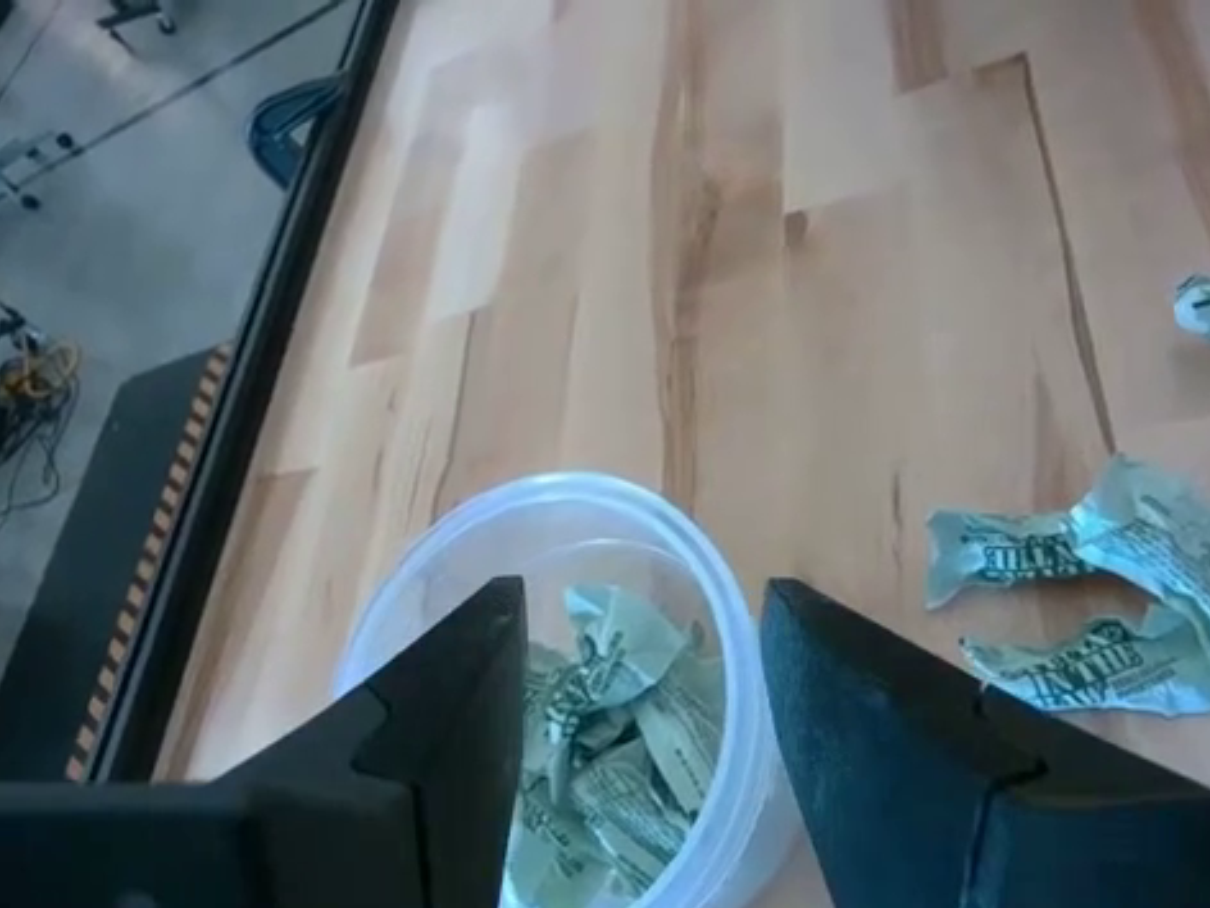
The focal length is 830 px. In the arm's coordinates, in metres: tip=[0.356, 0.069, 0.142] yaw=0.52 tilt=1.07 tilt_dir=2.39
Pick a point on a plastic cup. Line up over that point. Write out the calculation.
Plastic cup: pixel (567, 527)
Where the gripper would land: (876, 834)
Gap right in the image: about -0.042 m
Gap up in the image: about 0.056 m
Image right, in the arm's axes = (cos(yaw), sin(yaw)) = (cos(0.52), sin(0.52)) = (0.868, 0.497)
Image up, in the arm's axes = (-sin(yaw), cos(yaw)) = (-0.497, 0.868)
Move = gap right * image right + gap up * image up = -0.042 * (0.868, 0.497) + 0.056 * (-0.497, 0.868) = (-0.064, 0.028) m
Target = tip + move = (0.356, 0.069) + (-0.064, 0.028) = (0.292, 0.097) m
Length of the move = sqrt((-0.064)^2 + 0.028^2) = 0.070 m
Lined up already (within 0.02 m)? 0.070 >= 0.02, so no
